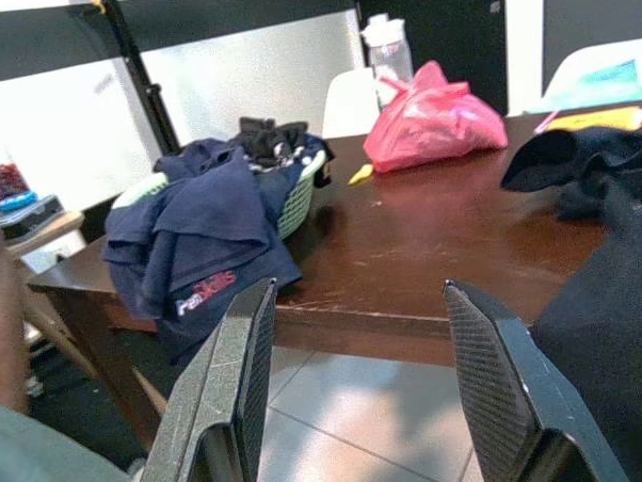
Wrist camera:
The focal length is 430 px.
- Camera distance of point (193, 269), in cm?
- 44.6 cm
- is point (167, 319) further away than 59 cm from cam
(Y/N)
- N
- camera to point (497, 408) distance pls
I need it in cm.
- 8.1 cm
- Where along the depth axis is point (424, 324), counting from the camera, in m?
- 0.385 m
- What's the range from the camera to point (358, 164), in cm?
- 81.9 cm
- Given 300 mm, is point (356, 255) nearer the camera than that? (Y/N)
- N
